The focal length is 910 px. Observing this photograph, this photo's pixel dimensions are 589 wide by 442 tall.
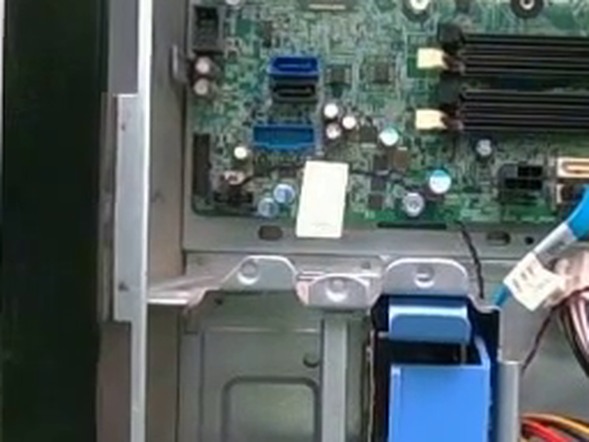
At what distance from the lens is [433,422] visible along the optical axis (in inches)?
7.27

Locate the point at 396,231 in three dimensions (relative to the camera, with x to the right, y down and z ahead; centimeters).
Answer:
(3.7, 0.4, 32.8)

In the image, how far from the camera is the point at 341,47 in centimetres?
32.8

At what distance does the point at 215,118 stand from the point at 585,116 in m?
0.131

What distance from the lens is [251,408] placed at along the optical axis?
0.342 meters

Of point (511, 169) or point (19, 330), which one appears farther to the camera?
point (511, 169)

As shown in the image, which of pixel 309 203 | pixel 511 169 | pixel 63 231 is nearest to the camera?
pixel 63 231

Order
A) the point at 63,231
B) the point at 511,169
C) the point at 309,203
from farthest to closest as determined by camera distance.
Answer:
1. the point at 511,169
2. the point at 309,203
3. the point at 63,231

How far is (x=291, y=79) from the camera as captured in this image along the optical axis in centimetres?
32.5

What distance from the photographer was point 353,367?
0.195 meters

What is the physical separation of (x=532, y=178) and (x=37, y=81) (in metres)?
0.187

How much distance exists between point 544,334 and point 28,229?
213mm

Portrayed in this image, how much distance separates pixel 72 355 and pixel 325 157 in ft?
0.550

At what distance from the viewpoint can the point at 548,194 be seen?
31.9 cm

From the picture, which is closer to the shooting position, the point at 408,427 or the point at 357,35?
the point at 408,427

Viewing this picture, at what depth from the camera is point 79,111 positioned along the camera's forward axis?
0.576 feet

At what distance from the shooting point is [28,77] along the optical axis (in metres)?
0.176

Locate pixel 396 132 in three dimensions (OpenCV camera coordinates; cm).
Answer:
(3.7, -3.1, 32.2)

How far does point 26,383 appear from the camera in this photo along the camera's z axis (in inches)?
6.89

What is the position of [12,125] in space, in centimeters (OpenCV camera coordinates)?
(-5.3, -1.8, 17.6)

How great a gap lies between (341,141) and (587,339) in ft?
0.363

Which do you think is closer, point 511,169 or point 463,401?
point 463,401

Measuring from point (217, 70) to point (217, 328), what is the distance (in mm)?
95
